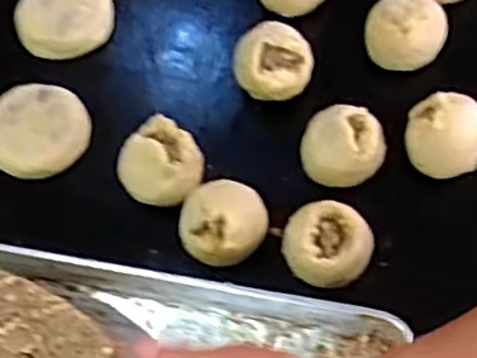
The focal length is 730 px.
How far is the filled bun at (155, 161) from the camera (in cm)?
70.1
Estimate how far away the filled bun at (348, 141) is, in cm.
69.4
